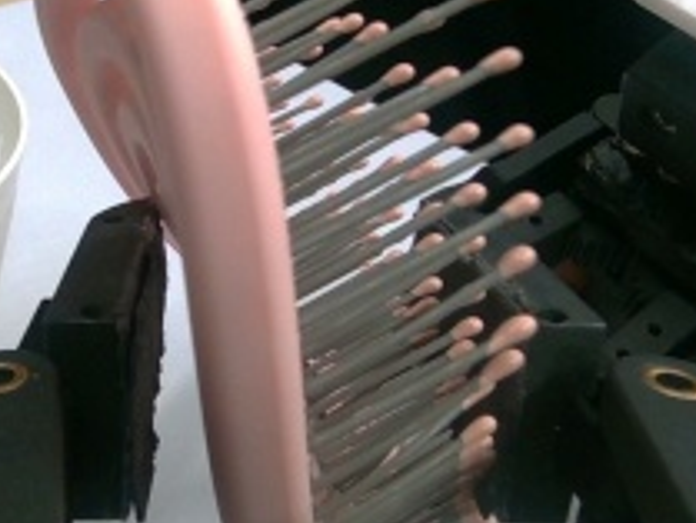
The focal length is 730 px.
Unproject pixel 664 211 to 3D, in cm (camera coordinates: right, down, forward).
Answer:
(7.3, -1.2, 18.5)

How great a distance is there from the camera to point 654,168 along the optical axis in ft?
0.618

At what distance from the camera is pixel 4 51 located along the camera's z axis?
415 mm

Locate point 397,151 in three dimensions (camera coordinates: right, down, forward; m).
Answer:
(0.032, -0.076, 0.503)

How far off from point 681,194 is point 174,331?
19.8cm

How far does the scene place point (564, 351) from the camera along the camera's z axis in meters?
0.081

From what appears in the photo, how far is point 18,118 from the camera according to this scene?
8.01 inches

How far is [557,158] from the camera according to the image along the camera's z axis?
0.197m

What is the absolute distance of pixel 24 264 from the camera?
296mm

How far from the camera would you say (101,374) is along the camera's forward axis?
0.070m

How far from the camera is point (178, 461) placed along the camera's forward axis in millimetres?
260

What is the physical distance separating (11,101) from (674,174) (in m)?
0.183

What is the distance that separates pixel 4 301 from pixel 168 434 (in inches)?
3.46

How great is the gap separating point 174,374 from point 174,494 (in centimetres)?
5.3

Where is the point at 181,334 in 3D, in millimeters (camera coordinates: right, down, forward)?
(-72, 31, 305)

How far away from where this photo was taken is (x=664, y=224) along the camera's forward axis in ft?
0.601
